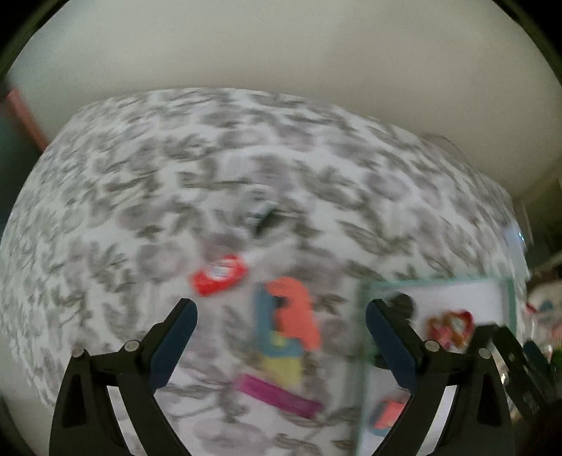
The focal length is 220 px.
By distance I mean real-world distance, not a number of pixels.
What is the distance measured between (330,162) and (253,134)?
0.12m

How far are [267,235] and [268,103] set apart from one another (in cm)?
24.5

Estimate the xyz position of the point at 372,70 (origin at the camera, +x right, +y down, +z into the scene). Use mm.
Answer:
(159, -293, 257)

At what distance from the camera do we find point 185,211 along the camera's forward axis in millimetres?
232

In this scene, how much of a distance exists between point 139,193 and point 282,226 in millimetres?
197

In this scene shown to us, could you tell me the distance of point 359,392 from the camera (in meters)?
0.17

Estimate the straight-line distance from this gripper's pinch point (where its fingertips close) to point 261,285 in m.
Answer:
0.06

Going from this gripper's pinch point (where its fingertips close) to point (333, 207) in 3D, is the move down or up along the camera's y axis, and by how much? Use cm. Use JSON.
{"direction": "up", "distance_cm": 7.4}

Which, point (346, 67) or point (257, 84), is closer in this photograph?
point (346, 67)

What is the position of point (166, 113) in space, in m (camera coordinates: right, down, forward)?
(-0.208, -0.234, 0.307)

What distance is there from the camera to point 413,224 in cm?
23.7

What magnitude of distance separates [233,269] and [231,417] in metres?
0.15

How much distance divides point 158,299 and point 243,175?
17.3cm

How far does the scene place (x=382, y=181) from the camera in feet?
0.85

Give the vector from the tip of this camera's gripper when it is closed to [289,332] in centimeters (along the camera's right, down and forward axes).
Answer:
(0.9, 4.4, 4.3)

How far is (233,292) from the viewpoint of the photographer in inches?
7.98

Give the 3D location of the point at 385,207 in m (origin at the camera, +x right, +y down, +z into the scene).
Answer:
(0.131, -0.041, 0.243)

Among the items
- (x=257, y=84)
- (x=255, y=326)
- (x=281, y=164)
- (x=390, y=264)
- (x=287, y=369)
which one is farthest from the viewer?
(x=257, y=84)

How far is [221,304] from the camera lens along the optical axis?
19.8 centimetres

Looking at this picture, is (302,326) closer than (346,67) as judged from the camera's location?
Yes

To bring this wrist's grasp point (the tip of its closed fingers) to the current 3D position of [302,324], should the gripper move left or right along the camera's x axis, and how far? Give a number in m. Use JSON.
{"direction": "right", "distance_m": 0.020}

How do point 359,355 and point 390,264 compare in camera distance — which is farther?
point 390,264

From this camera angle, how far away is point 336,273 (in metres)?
0.21

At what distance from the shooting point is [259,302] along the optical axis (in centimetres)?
18.6

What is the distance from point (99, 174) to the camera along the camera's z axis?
0.836 feet

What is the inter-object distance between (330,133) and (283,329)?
0.27 metres

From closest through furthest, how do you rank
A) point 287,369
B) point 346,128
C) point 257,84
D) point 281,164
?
point 287,369
point 281,164
point 346,128
point 257,84
